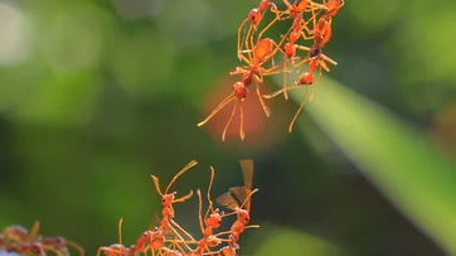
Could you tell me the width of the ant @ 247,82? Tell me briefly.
About 0.6 centimetres, judging by the image.
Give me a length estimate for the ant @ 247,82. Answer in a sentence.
It comes to about 1.2 centimetres.
